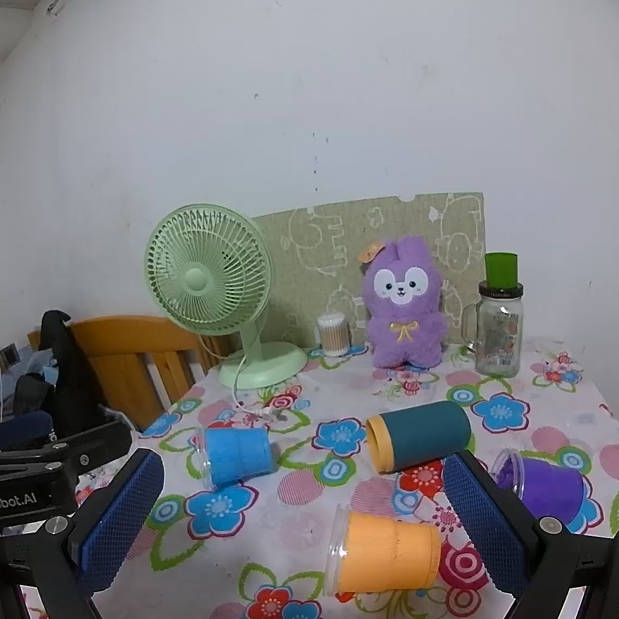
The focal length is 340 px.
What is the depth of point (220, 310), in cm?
50.8
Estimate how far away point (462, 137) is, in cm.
44.8
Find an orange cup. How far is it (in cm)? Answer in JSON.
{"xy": [385, 551], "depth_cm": 19.8}
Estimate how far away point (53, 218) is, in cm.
78.1
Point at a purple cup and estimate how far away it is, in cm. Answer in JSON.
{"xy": [544, 482], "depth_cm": 20.4}
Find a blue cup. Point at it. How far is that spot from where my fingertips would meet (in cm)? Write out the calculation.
Where the fingertips would meet: at (306, 448), depth ≈ 12.9 cm
Blue cup: at (235, 455), depth ≈ 35.0 cm
Ahead = object depth − fingertip depth = 35.0 − 12.9 = 22.1 cm
Right of the fingertips ≈ -7.5 cm
Down from the fingertips ≈ 7.2 cm
Distance = √(ahead² + right² + down²) = √(22.1² + (-7.5)² + 7.2²) = 24.4 cm
